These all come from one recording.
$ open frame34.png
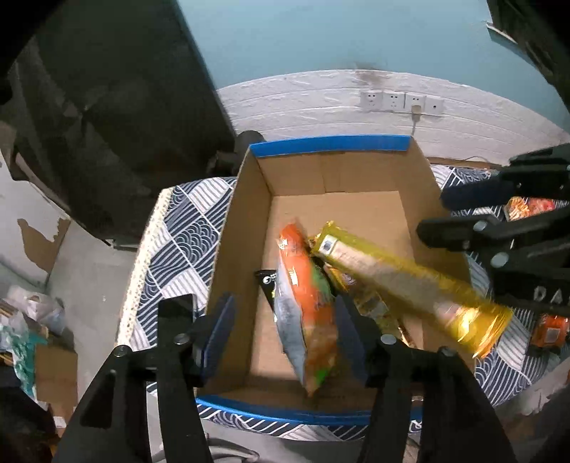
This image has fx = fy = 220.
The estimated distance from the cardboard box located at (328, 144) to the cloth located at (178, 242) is 11 inches.
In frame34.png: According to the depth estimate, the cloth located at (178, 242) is 14 inches from the camera.
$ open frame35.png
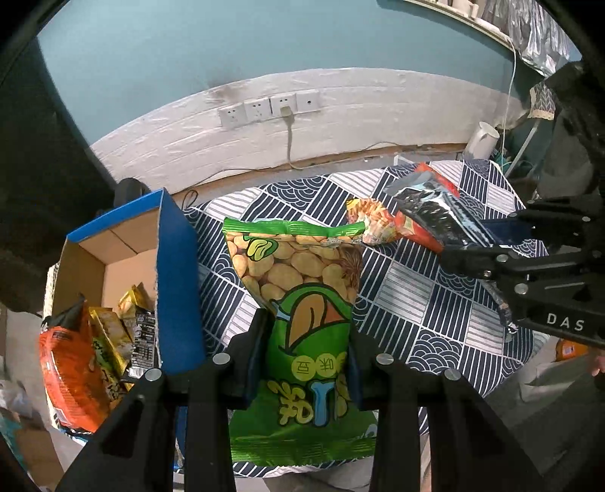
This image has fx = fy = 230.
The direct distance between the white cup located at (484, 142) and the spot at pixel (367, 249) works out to 38 inches.
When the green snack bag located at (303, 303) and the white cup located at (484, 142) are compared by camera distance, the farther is the white cup.
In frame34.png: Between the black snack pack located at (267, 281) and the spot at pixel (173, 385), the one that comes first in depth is the spot at pixel (173, 385).
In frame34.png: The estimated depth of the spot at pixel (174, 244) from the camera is 14 inches.
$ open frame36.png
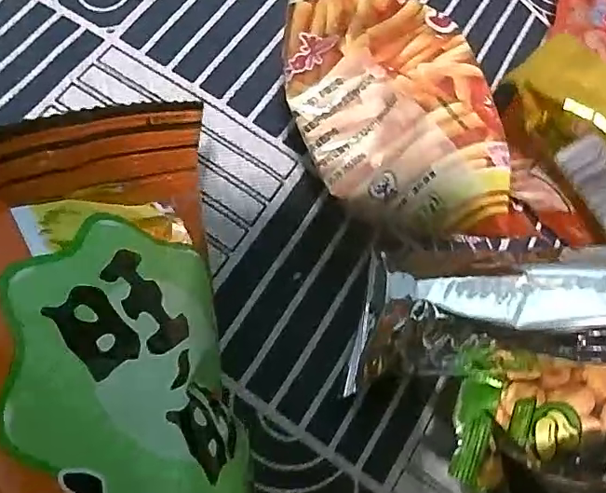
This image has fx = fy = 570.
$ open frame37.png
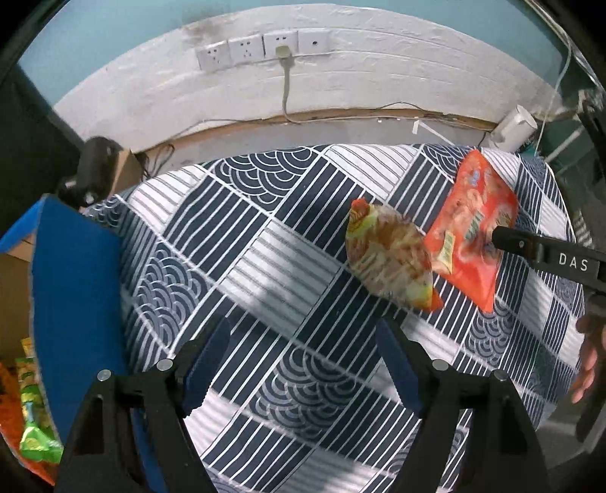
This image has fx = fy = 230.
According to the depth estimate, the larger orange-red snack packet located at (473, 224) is 7 inches from the camera.
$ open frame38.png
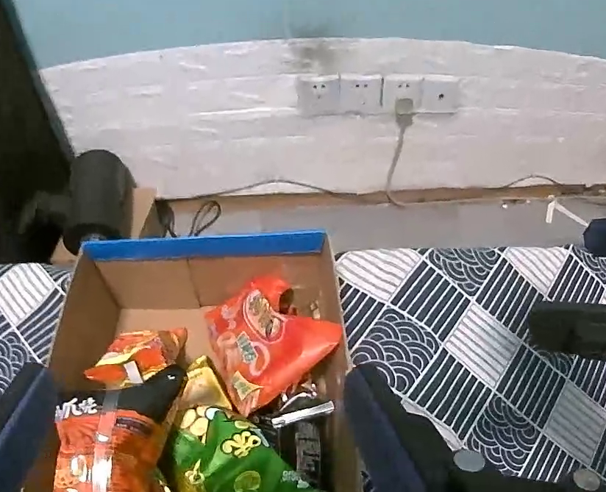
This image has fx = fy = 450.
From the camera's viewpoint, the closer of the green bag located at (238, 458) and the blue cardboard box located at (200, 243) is the green bag.
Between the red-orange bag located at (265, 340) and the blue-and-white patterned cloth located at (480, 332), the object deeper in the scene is the blue-and-white patterned cloth.
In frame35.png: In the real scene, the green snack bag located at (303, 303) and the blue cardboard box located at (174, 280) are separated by 8 inches, point to point.
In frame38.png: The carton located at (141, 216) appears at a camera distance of 36 inches.
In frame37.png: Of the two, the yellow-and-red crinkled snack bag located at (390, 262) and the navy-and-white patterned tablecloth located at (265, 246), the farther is the navy-and-white patterned tablecloth.
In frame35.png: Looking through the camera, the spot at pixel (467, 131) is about 33 inches away.
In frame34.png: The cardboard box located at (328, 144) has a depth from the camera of 10 inches.
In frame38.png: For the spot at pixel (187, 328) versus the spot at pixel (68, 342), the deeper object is the spot at pixel (187, 328).
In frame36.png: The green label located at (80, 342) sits 3 inches from the camera.
